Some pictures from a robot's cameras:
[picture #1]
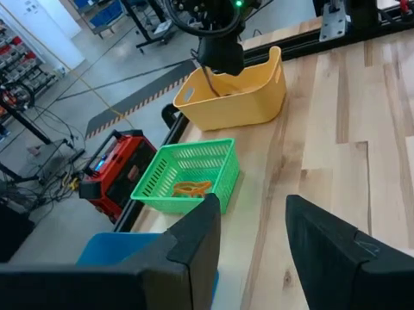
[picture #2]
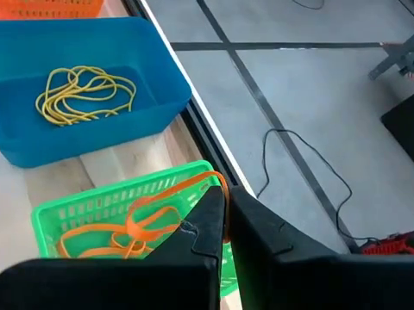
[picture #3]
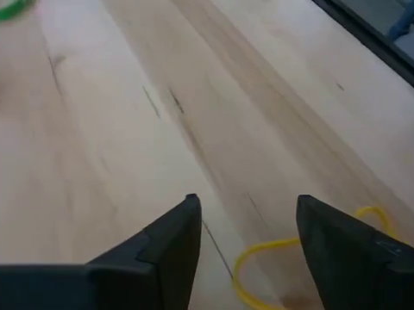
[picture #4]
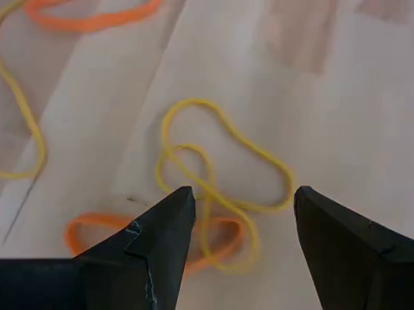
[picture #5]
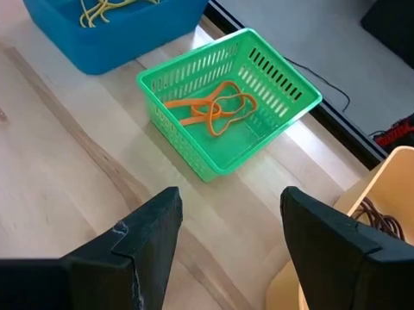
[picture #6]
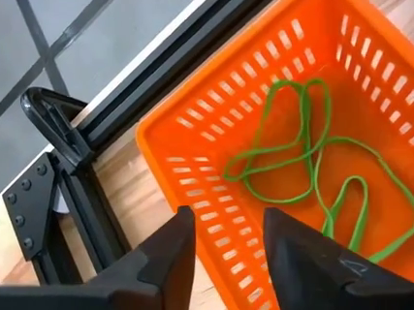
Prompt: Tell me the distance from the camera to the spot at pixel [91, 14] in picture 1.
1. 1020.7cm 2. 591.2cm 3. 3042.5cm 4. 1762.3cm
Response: 2

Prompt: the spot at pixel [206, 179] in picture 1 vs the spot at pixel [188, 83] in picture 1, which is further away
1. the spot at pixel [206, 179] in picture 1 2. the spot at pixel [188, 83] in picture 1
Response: 2

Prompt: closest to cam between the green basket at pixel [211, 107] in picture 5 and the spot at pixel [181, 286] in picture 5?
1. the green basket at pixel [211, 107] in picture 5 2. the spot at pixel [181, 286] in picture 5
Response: 2

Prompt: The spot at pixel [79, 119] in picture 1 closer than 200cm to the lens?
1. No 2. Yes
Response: 1

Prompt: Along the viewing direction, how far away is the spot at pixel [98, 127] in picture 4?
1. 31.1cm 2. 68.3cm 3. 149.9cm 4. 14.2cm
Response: 4

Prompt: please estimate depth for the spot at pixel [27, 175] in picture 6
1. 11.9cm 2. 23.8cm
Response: 2

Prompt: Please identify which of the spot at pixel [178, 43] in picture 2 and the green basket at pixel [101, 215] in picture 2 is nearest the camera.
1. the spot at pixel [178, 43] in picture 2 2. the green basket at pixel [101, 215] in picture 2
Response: 2

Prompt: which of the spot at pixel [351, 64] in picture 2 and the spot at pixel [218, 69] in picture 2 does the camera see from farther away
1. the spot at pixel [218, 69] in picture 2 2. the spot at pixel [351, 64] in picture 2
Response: 2

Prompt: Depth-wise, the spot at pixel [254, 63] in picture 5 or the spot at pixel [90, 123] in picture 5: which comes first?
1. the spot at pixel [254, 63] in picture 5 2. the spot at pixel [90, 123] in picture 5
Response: 2

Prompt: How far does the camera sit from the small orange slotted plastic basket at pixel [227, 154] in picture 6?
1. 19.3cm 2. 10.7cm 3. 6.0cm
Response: 1

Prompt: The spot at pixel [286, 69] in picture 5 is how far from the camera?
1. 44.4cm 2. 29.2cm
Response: 2

